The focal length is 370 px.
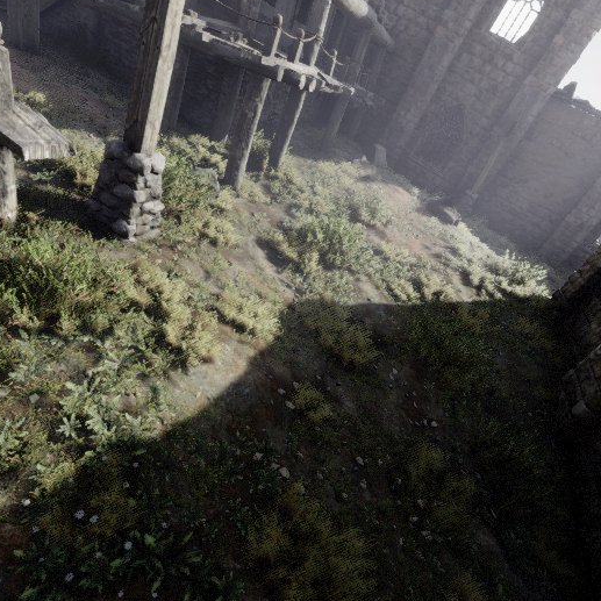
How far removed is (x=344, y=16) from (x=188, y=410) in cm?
1847

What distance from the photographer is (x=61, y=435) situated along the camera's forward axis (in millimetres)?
2912

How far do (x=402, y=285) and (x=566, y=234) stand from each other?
14924 mm

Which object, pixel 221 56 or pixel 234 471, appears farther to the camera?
pixel 221 56

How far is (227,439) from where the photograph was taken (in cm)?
359

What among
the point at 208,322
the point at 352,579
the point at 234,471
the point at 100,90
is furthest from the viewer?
the point at 100,90

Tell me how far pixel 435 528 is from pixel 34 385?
406cm

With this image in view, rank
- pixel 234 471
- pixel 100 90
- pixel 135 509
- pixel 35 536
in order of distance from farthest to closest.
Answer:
pixel 100 90
pixel 234 471
pixel 135 509
pixel 35 536

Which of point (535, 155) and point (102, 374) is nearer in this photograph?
point (102, 374)

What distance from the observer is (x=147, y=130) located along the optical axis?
453 cm

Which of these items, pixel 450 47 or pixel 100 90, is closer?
pixel 100 90

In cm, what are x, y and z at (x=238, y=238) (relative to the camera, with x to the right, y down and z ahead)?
(-119, -121, 720)

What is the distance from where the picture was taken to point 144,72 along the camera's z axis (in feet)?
13.7

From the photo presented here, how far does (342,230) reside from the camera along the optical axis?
8.93 metres

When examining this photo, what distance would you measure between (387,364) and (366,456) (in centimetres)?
234

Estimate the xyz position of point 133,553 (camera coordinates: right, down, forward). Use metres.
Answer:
(-1.09, 1.64, 2.49)

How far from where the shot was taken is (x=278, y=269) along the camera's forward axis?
24.3ft

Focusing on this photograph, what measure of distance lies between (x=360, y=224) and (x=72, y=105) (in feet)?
23.4

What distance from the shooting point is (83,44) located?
37.0ft

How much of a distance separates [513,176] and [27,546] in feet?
71.2

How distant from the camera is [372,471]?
433cm

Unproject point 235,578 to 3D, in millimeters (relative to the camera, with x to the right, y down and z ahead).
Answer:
(-470, 2009, 2778)

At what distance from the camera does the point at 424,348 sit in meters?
6.91
